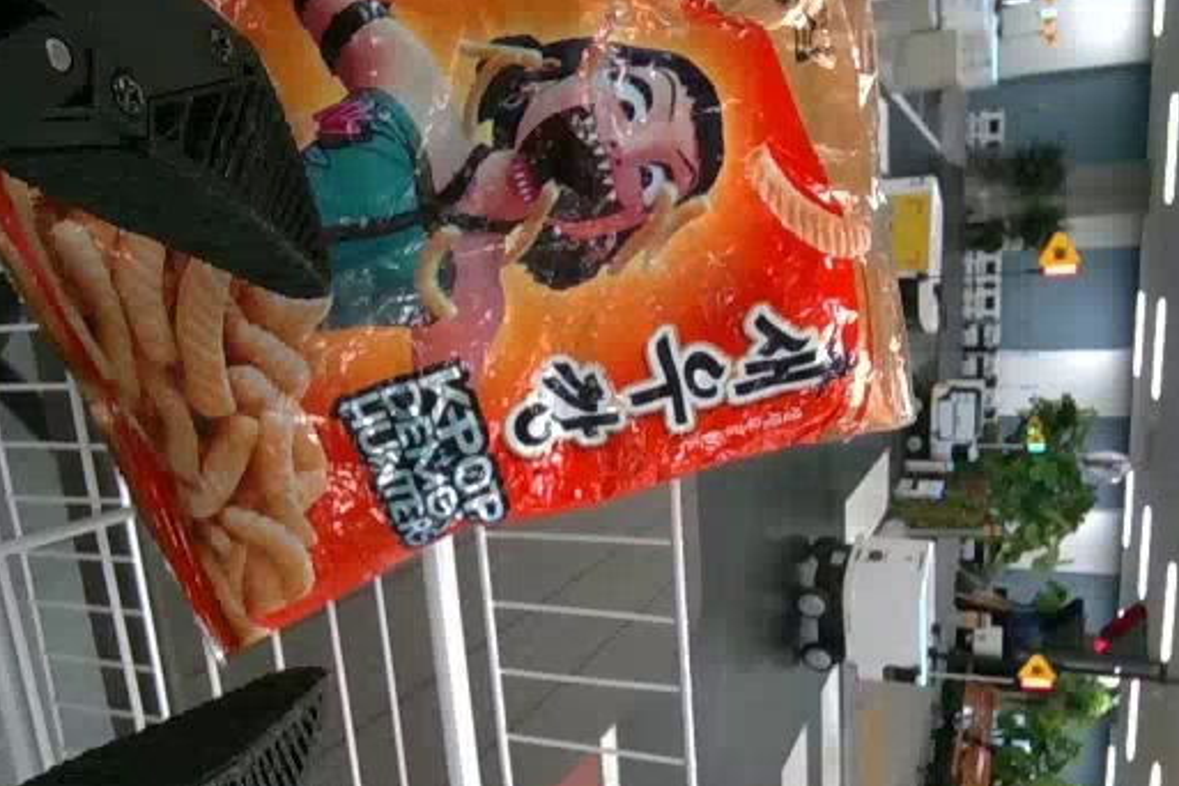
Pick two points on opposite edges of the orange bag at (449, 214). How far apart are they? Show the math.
True size ≈ 20.5 cm
Edge pixels: (63, 344), (871, 74)
Apparent size = √((871 − 63)² + (344 − 74)²) = 852 px
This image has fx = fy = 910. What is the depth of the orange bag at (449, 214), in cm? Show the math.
Depth = focal length × true size / apparent size = 910 × 20.5 / 852 = 21.9 cm
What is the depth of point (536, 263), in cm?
21.2
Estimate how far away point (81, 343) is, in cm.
20.0
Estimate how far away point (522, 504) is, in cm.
24.4
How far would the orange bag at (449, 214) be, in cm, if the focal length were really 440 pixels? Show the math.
Depth = focal length × true size / apparent size = 440 × 20.5 / 852 = 10.6 cm
